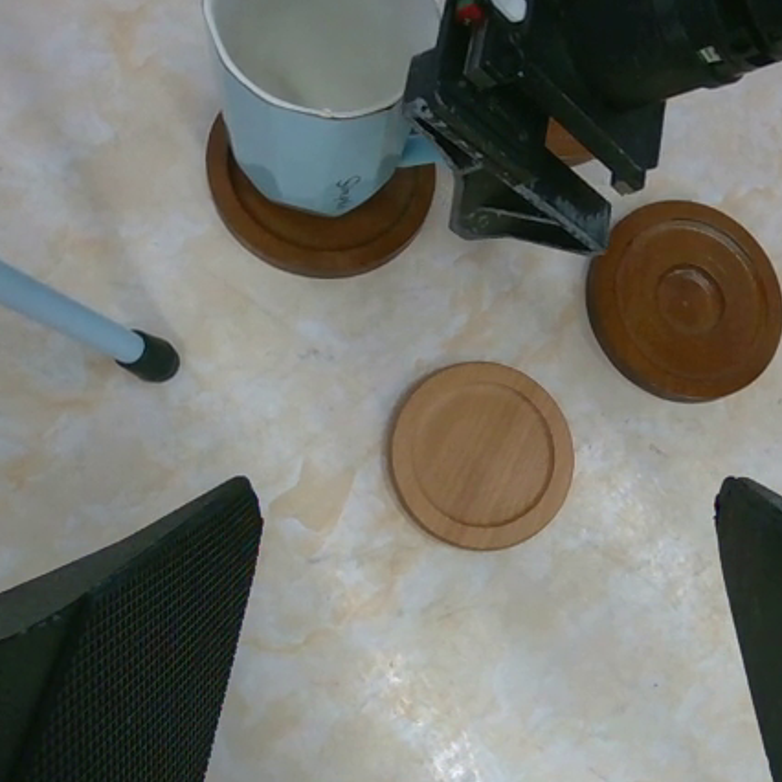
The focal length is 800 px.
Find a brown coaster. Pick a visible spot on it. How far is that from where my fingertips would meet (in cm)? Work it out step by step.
Where the fingertips would meet: pixel (486, 499), depth: about 14.9 cm
Brown coaster: pixel (681, 281), depth: about 42.3 cm
Forward = object depth - fingertip depth = 42.3 - 14.9 = 27.4 cm
Right of the fingertips: about 10.4 cm
Down from the fingertips: about -8.1 cm
Total distance = sqrt(forward^2 + right^2 + down^2) = sqrt(27.4^2 + 10.4^2 + (-8.1)^2) = 30.4 cm
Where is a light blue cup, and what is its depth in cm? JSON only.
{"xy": [320, 21], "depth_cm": 32.9}
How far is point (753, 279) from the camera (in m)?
0.429
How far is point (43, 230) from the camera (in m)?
0.358
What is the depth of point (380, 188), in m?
0.358
